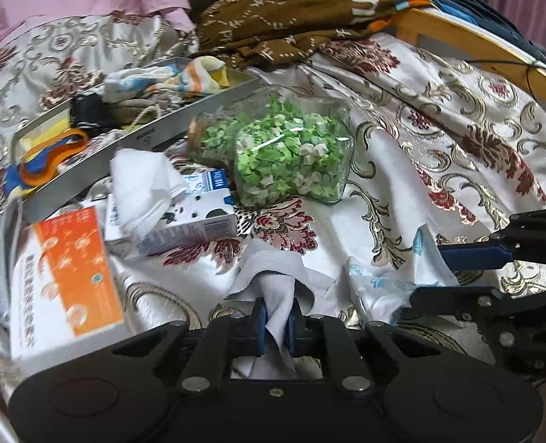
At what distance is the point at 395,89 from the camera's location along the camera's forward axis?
1.110 ft

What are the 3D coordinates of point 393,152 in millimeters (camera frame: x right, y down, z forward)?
(122, -71, 252)

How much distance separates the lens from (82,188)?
0.803ft

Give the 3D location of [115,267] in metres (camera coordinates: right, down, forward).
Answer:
(-0.128, 0.035, 0.192)

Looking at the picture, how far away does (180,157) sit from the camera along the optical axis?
0.272 metres

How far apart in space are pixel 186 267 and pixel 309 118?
180 mm

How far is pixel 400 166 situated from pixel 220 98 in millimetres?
232

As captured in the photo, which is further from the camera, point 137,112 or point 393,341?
point 137,112

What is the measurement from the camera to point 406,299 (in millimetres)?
147

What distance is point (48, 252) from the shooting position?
0.140 m

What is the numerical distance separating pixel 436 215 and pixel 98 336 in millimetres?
268

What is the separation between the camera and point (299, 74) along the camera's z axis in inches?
15.52

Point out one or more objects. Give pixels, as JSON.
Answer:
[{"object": "crumpled grey cloth", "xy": [273, 280]}]

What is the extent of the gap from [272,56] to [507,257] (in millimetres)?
450

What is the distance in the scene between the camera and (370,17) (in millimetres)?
394

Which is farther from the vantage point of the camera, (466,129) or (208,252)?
(466,129)

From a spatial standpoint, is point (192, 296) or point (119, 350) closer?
point (119, 350)

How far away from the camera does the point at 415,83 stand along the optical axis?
1.139ft
